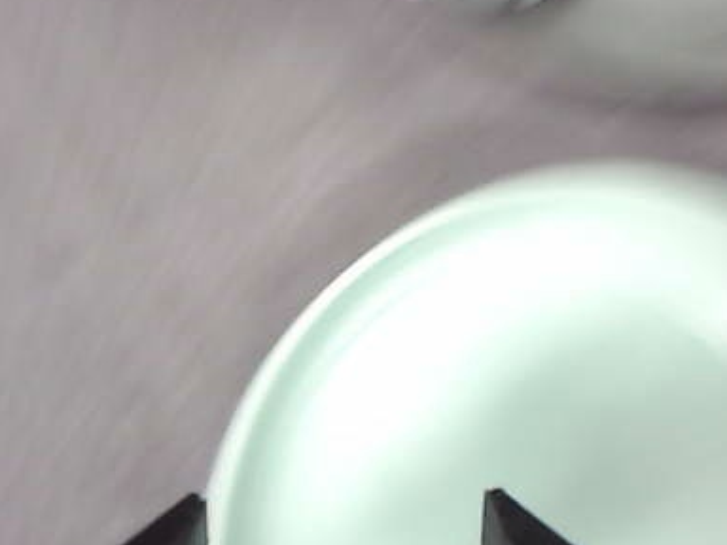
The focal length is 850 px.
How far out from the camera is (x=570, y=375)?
0.238 meters

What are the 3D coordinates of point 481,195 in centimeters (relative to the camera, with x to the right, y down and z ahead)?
(3.0, -1.9, 21.7)

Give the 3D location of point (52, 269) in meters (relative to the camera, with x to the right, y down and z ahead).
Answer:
(-0.082, -0.001, 0.224)

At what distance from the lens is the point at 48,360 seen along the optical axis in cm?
22.2

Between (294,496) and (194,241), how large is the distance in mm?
73

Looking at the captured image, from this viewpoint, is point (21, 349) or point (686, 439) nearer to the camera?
point (21, 349)

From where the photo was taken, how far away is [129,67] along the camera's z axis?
0.752ft

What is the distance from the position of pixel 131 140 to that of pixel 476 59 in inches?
3.80

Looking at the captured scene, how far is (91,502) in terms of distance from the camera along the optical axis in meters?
0.222

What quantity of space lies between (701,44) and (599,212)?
4.6cm

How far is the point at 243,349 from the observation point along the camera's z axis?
0.229m

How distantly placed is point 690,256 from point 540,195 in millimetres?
48

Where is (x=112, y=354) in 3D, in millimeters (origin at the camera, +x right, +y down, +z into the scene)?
(-66, 22, 225)

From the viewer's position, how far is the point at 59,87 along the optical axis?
226 mm

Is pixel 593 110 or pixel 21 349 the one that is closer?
pixel 21 349

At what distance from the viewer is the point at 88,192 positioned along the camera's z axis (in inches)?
8.90

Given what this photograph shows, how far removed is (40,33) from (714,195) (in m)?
0.180

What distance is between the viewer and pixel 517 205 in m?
0.222

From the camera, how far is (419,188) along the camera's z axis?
0.781 feet

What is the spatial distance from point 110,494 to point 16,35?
0.403 feet
